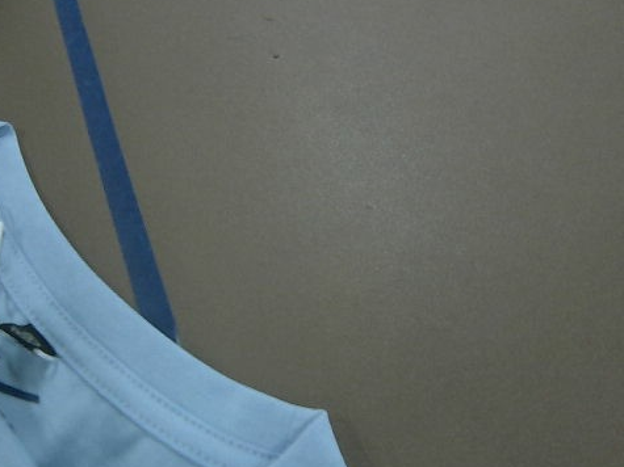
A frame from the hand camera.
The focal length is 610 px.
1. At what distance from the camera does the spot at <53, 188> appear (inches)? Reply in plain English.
The range from the camera to the spot at <53, 188> is 9 inches.
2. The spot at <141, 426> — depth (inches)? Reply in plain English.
The camera depth at the spot at <141, 426> is 7 inches.
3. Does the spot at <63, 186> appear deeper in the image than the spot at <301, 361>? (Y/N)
Y
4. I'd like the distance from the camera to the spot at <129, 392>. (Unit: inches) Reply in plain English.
The camera sees the spot at <129, 392> at a depth of 7 inches.
